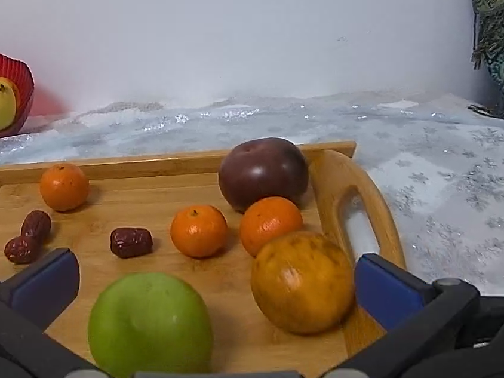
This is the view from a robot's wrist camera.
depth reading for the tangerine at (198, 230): 0.28 meters
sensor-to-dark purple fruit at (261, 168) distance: 0.31 meters
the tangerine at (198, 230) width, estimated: 0.04 meters
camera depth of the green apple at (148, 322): 0.17 meters
